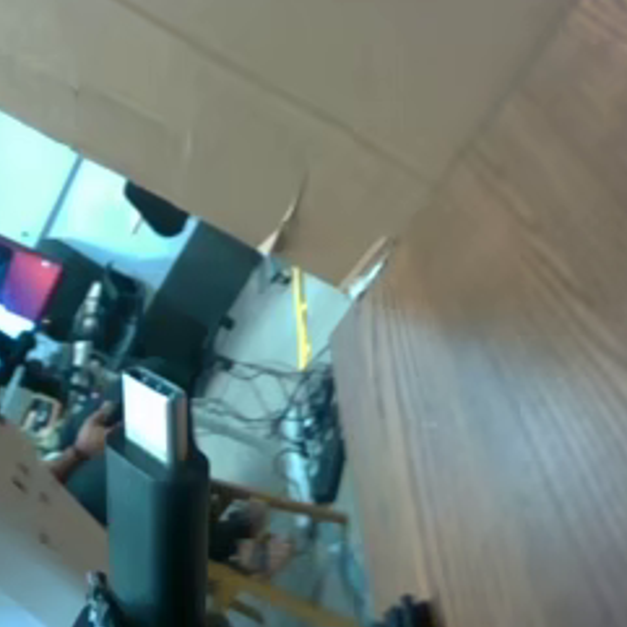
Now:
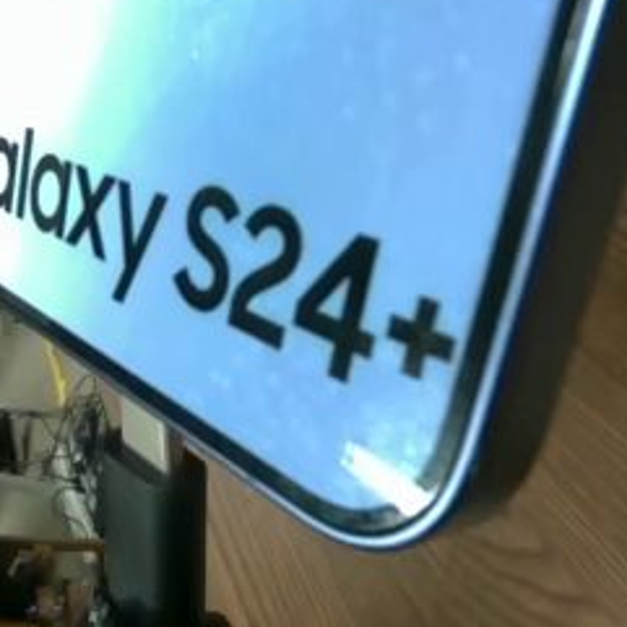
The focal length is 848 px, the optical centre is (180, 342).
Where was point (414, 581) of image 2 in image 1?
[613, 582]
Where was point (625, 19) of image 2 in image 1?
moved
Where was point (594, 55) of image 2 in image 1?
moved
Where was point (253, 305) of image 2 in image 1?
moved
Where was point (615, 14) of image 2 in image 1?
moved
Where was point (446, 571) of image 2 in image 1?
out of view
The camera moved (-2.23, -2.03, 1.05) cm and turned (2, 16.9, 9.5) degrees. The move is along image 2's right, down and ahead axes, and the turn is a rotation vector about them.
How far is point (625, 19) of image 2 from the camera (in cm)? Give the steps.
In image 1: it moved, so can't triangulate
Estimated depth ~ 4.0 cm
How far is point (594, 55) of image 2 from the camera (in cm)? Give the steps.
In image 1: it moved, so can't triangulate
Estimated depth ~ 3.9 cm
